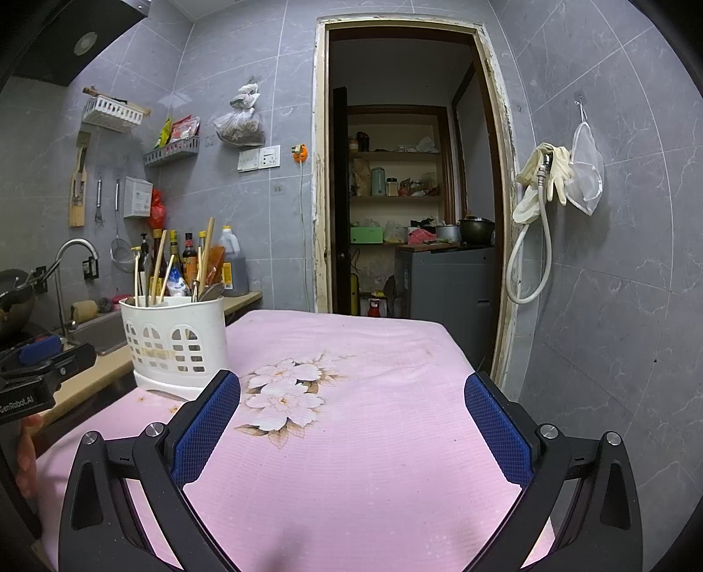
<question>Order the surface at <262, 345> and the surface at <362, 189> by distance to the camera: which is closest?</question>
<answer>surface at <262, 345></answer>
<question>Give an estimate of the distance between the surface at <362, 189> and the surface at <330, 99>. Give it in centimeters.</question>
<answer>119.1</answer>
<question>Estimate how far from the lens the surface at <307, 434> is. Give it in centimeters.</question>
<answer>24.6</answer>
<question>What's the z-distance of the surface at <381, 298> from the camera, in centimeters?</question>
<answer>204.5</answer>
